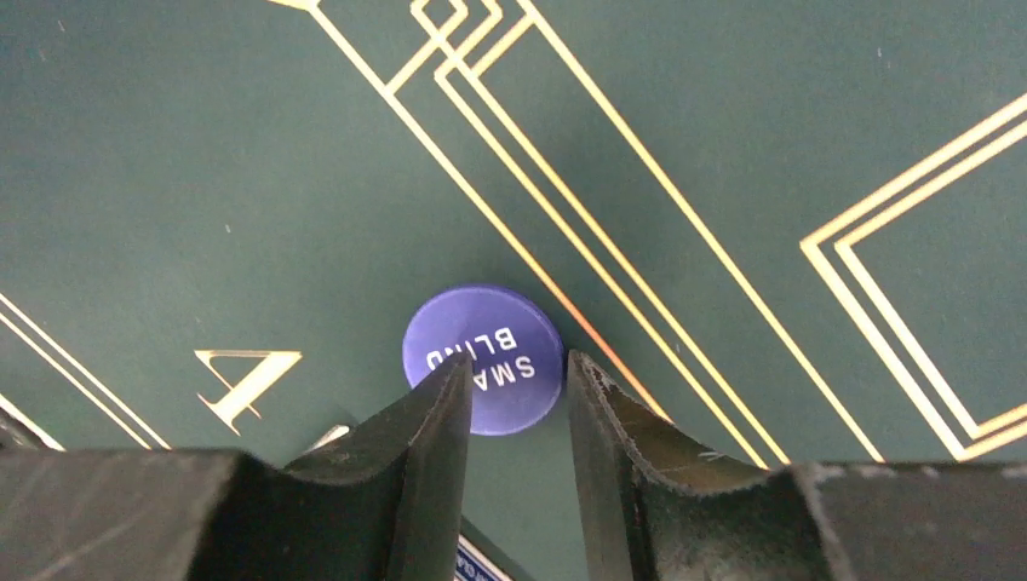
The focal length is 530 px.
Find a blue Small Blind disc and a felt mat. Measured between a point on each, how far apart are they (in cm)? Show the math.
Blue Small Blind disc: pixel (482, 351), depth ≈ 14.3 cm
Felt mat: pixel (727, 145), depth ≈ 12.4 cm
Gap across the image ≈ 7.8 cm
Depth gap = 14.3 - 12.4 = 1.9 cm
Distance = √(gap across the image² + depth gap²) = √(7.8² + 1.9²) = 8.0 cm
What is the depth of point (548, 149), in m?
0.13
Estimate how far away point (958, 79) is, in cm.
11.2
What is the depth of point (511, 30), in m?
0.12
